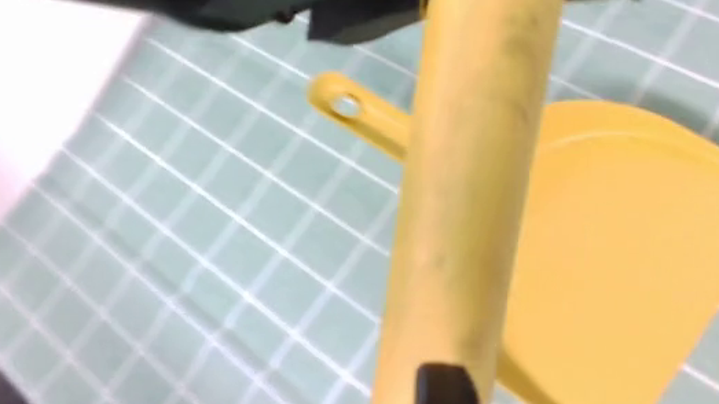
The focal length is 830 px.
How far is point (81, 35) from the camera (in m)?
0.749
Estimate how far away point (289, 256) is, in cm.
57.5
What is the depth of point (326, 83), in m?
0.590
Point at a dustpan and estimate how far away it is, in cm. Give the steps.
Pixel: (639, 237)
Edge pixels: (525, 402), (680, 126)
Size in the image = √((680 − 525)² + (402 − 126)²) = 317 px
Actual size ≈ 18.6 cm
Depth = focal length × actual size ÷ size in the image = 830 × 18.6 ÷ 317 = 48.7 cm
